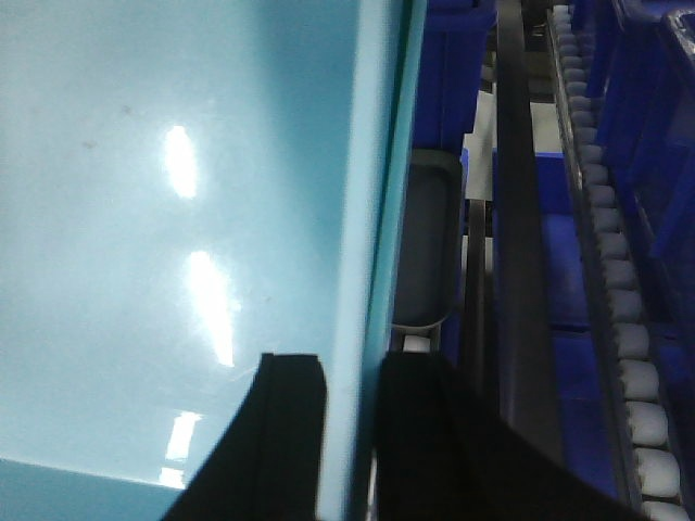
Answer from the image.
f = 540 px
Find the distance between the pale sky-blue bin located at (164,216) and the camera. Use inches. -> 7.7
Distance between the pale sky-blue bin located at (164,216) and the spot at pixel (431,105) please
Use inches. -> 15.2
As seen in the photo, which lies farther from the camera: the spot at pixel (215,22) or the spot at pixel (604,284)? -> spot at pixel (604,284)
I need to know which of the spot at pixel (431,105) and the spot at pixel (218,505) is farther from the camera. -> spot at pixel (431,105)
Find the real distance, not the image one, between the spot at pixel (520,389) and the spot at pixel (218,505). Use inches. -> 13.4
